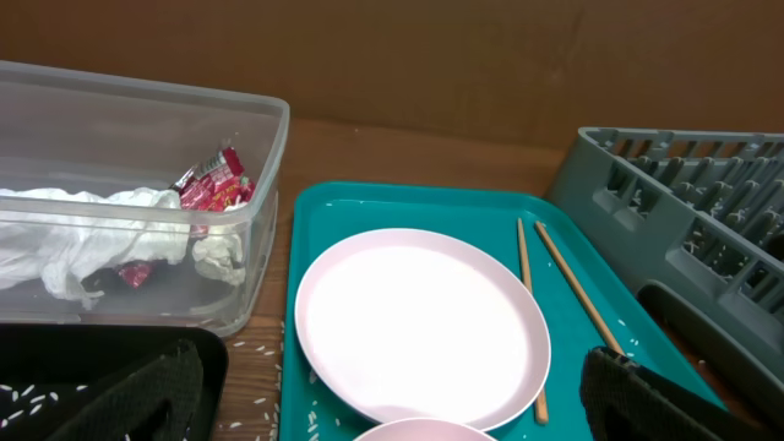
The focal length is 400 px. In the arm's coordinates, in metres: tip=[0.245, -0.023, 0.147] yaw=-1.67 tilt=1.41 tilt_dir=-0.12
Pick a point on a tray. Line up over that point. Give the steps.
Tray: pixel (344, 208)
Where the gripper would land: below the image
Error right in the image ≈ -0.024 m
Error up in the image ≈ 0.289 m
Image right, in the arm's axes = (cos(yaw), sin(yaw)) = (cos(-1.67), sin(-1.67)) = (-0.099, -0.995)
Image up, in the arm's axes = (-sin(yaw), cos(yaw)) = (0.995, -0.099)
Move = error right × image right + error up × image up = -0.024 × (-0.099, -0.995) + 0.289 × (0.995, -0.099) = (0.290, -0.005) m
New position = tip + move = (0.245, -0.023) + (0.290, -0.005) = (0.535, -0.028) m
Length of the move = √(0.290² + (-0.005)²) = 0.290 m
Already lined up (within 0.02 m)? 0.290 ≥ 0.02, so no
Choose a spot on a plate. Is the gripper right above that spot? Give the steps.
Plate: pixel (423, 335)
Where the gripper would land: below the image
Error right in the image ≈ 0.051 m
Error up in the image ≈ 0.137 m
Image right, in the arm's axes = (cos(yaw), sin(yaw)) = (cos(-1.67), sin(-1.67)) = (-0.099, -0.995)
Image up, in the arm's axes = (-sin(yaw), cos(yaw)) = (0.995, -0.099)
Move = error right × image right + error up × image up = 0.051 × (-0.099, -0.995) + 0.137 × (0.995, -0.099) = (0.131, -0.064) m
New position = tip + move = (0.245, -0.023) + (0.131, -0.064) = (0.376, -0.087) m
Length of the move = √(0.131² + (-0.064)²) = 0.146 m
Lined up (within 0.02 m)? 0.146 ≥ 0.02, so no
